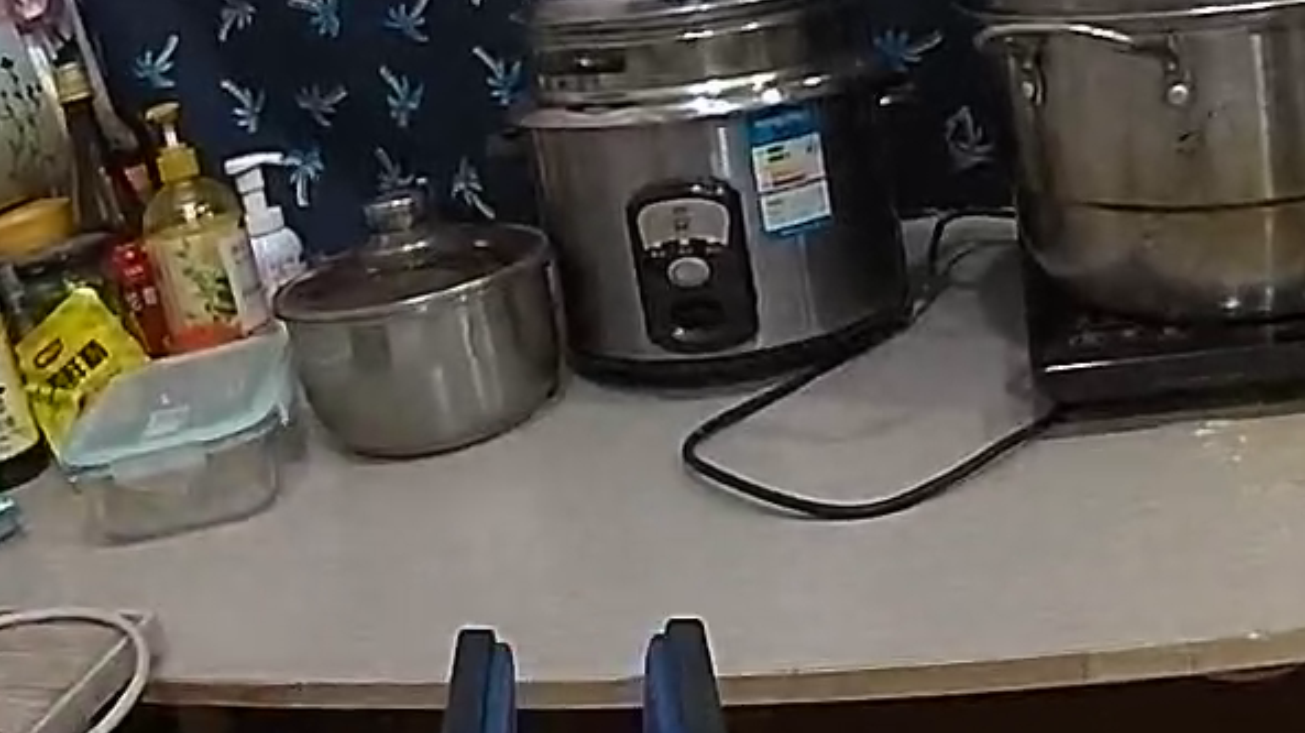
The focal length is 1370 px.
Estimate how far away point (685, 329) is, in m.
0.855
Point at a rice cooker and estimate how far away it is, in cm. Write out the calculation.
Position in the image: (705, 95)
Endpoints: (536, 180), (884, 149)
Span in the image = sqrt((884 - 536)**2 + (180 - 149)**2) = 349 px
Physical span ~ 22.7 cm
Distance from the camera = focal length * physical span / span in the image = 1370 * 22.7 / 349 = 89.1 cm
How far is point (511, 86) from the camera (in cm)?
116.7
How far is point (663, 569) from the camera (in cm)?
66.8
